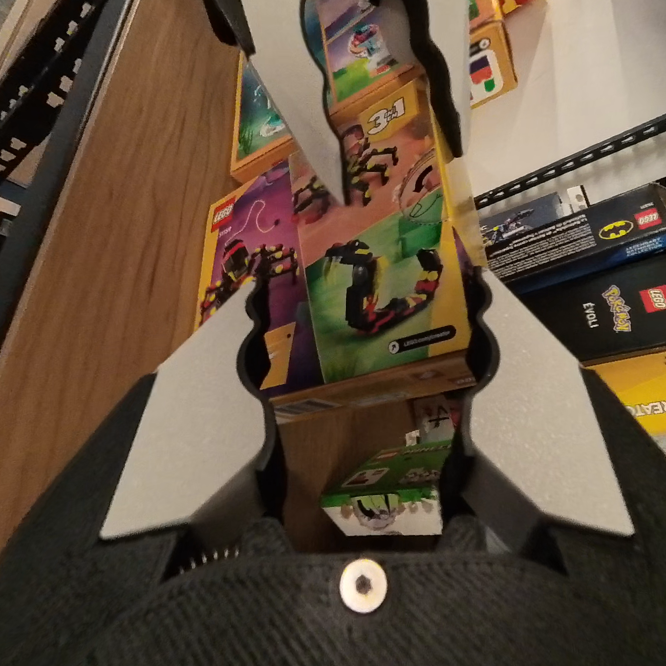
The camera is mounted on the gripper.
am i right that the point at 561,101 is further from camera than the point at 50,522
Write 1 for yes and 0 for no.
1
If I'm looking through this camera, how far away is the point at 334,102 (cm)? Just the number.
23.8
Straight-line distance, the point at 575,401 to the point at 45,163 (cm)? Just the number.
28.5
Who's closer to the camera, the point at 575,401 or the point at 65,190?
point at 575,401
Which of the point at 587,24 and the point at 45,163 is the camera farther from?
point at 587,24
How far is the point at 334,102 from the point at 65,190 (cm)? Just the number.
15.4
